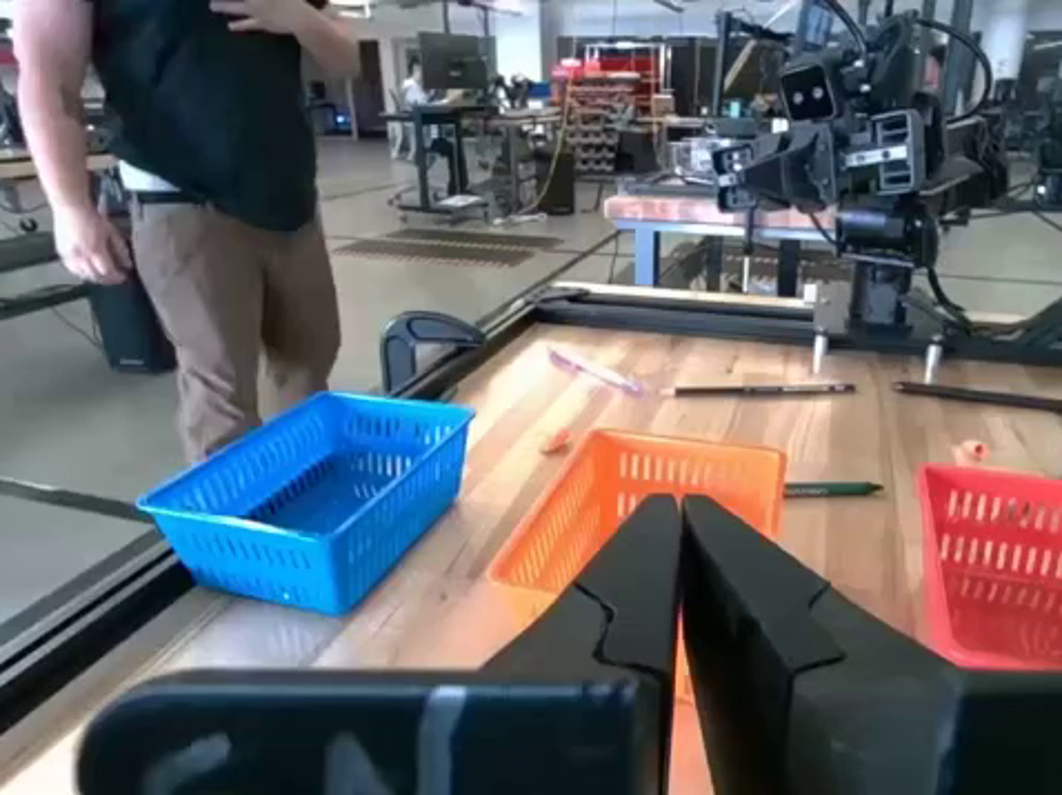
(1) After a pan to centre the blue bin at 258,536 that stops halfway, on which side of centre does the blue bin at 258,536 remain, left or right?
Solution: left
(2) Looking at a transparency of this image from its reverse side, is the blue bin at 258,536 to the right or left?
Solution: right
